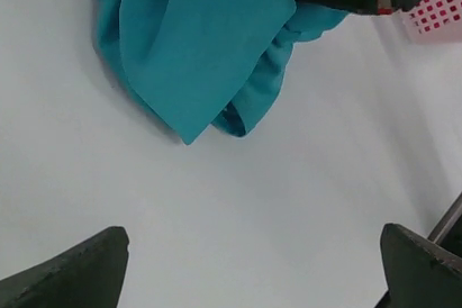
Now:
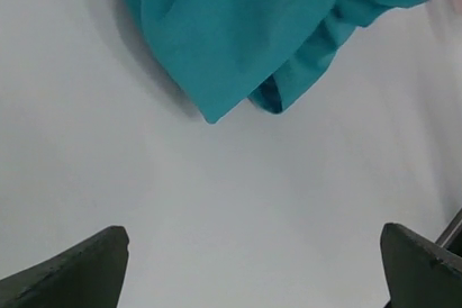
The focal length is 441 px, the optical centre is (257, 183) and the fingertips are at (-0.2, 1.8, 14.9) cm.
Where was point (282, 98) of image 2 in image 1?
[245, 123]
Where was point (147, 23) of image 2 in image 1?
[129, 67]
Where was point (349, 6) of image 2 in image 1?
[284, 37]
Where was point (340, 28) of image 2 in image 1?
[280, 56]
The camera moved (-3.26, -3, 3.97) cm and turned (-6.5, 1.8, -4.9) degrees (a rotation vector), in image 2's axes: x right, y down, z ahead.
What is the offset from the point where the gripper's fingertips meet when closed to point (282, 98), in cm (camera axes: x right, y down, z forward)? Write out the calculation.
In image 1: (245, 123)
Lens distortion: small
With the camera's turn undone = (245, 123) rotated by (6.5, -1.8, 4.9) degrees = (238, 70)
Parallax in x = 238 - 282 = -44 px
Pixels from centre = 238 - 257 = -19 px
Depth = (focal length × move right - pixels from centre × move ahead) / parallax = (441 × (-3.26) - (-19) × 3.97) / (-44) = (-1437.66 - (-75.43)) / (-44) = -1362.23 / (-44) = 31.0 cm
Right of the camera = (x - centre x) × depth / focal length = (282 - 257) × 31.0 / 441 = 1.8 cm
Down from the camera = (y - centre y) × depth / focal length = (98 - 183) × 31.0 / 441 = -6.0 cm
From the fingertips = (right, down, depth) - fingertips = (1.8, -6.0, 31.0) - (-0.2, 1.8, 14.9) = (2.0, -7.8, 16.1) cm
If I closed now, would that point be between the fingertips? no
